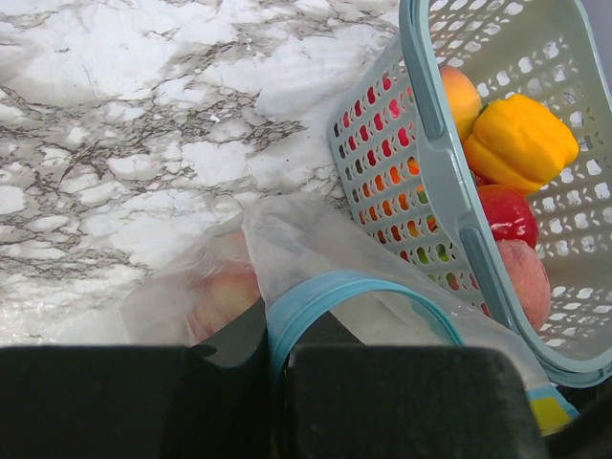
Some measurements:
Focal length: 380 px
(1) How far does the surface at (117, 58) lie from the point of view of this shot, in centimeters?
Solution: About 31 centimeters.
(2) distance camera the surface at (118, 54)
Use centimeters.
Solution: About 32 centimeters.
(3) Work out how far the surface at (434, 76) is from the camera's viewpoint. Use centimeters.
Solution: About 22 centimeters.
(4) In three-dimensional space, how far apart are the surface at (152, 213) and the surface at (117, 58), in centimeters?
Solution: About 14 centimeters.
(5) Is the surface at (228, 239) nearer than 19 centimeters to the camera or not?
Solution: No.
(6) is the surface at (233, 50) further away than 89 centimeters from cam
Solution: No.
